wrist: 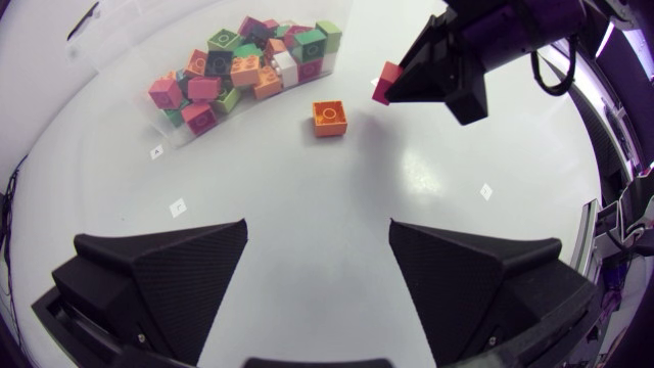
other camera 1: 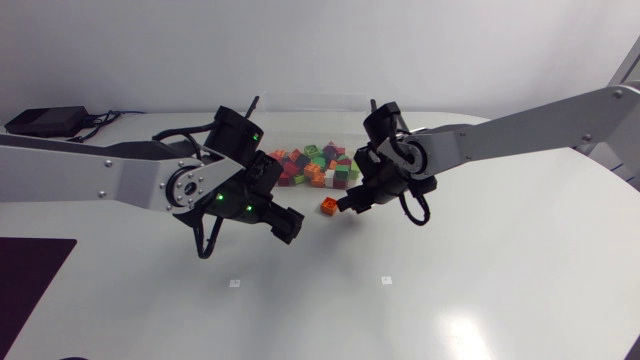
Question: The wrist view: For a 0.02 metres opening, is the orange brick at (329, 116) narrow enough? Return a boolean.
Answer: False

